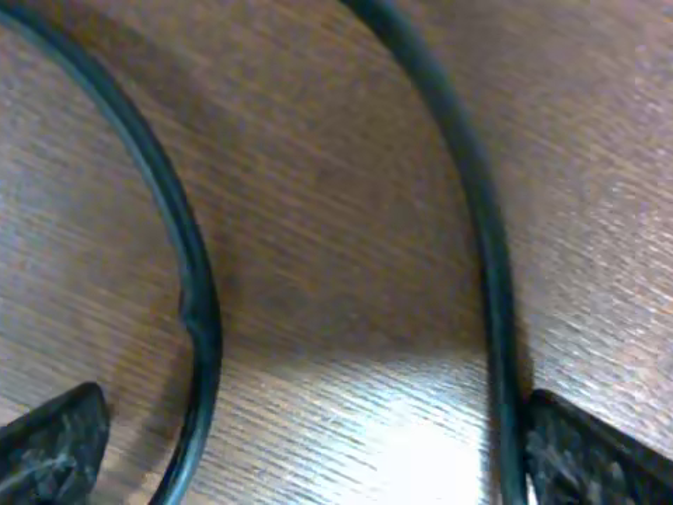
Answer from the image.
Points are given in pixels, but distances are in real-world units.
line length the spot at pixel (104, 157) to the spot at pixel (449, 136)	3 inches.
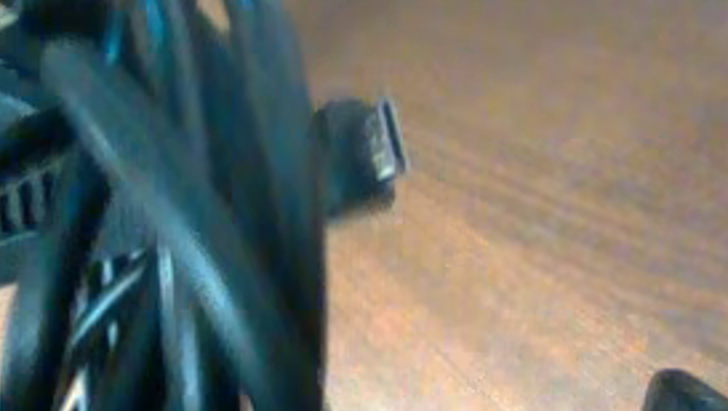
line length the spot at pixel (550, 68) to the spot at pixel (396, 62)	6 inches.
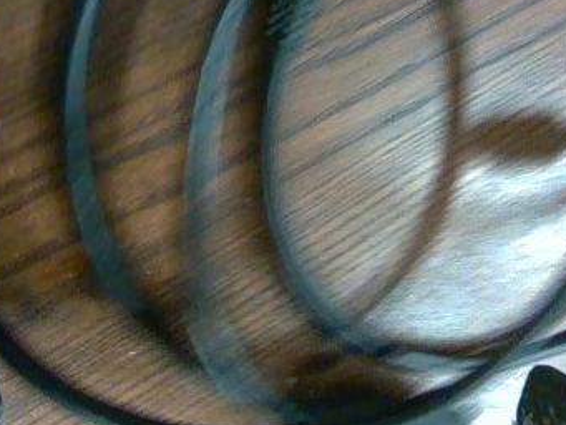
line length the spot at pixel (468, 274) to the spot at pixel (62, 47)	5 inches.
